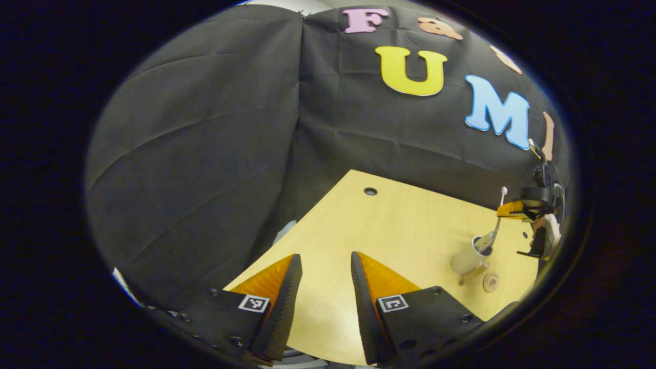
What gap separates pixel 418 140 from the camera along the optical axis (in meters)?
0.656

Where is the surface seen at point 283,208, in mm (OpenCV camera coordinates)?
(-302, 165, 1057)

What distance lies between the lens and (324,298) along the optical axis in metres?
0.269

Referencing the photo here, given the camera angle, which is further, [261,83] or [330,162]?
[330,162]

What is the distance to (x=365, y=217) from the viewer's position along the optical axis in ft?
1.696

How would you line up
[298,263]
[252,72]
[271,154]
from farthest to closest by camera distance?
[271,154] > [252,72] > [298,263]

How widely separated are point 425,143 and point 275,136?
752 millimetres

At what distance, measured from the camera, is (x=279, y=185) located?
3.129 ft

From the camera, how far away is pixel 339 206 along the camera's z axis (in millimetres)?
565

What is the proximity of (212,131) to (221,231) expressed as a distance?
494 mm

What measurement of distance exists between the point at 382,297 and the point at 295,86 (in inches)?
41.47

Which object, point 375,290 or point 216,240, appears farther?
point 216,240

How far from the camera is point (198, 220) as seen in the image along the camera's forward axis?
49.2 cm

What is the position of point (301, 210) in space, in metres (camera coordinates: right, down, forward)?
(-0.210, 0.207, 1.262)

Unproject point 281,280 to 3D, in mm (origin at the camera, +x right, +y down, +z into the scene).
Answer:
(-33, 75, 95)

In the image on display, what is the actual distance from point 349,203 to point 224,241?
24.62 inches

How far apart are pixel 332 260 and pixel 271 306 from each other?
328 millimetres

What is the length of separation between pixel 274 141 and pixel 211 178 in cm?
40.5

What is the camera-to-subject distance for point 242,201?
0.712 meters

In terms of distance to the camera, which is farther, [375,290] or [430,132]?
[430,132]

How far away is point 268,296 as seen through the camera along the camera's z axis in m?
0.072

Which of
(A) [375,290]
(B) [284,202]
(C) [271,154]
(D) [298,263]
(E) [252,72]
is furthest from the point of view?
(B) [284,202]

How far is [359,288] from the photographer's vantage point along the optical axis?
0.088m
